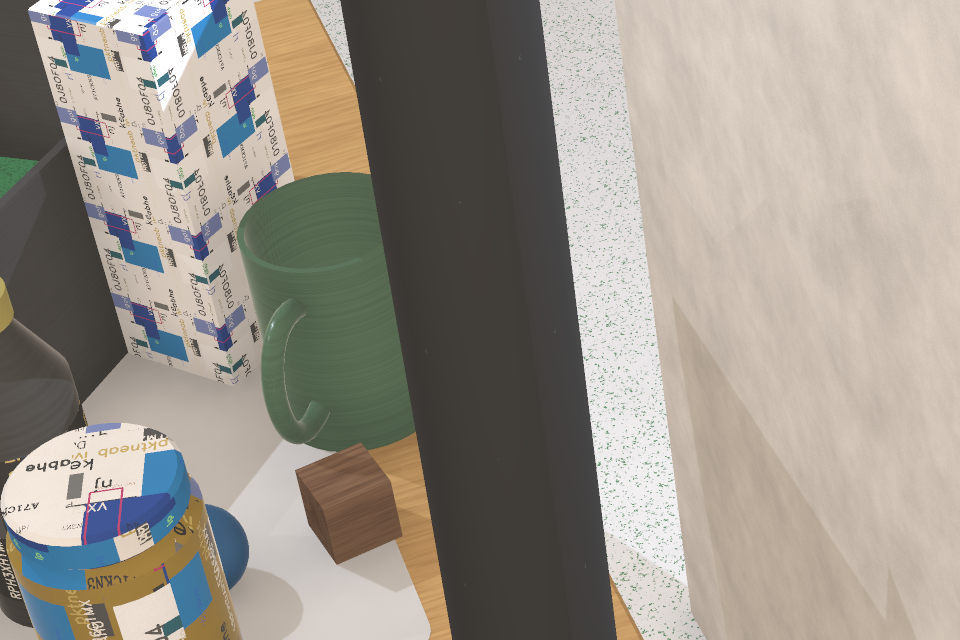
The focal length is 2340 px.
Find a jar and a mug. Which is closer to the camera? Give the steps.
Jar: pixel (115, 540), depth: about 80.9 cm
Mug: pixel (326, 314), depth: about 100.1 cm
Depths: 80.9 < 100.1
Answer: jar
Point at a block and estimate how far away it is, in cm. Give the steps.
Pixel: (349, 503)
Opposite edges: (329, 456), (369, 550)
Apparent size = sqrt((369 - 329)^2 + (550 - 456)^2) = 102 px
True size: about 4.3 cm
Depth = focal length * true size / apparent size = 2340 * 4.3 / 102 = 98.6 cm
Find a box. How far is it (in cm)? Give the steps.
Pixel: (169, 164)
Opposite edges: (85, 205), (289, 158)
Apparent size = sqrt((289 - 85)^2 + (205 - 158)^2) = 209 px
True size: about 9.6 cm
Depth = focal length * true size / apparent size = 2340 * 9.6 / 209 = 107.5 cm
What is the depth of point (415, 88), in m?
0.483
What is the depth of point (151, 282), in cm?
108.6
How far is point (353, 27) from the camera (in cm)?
48.6
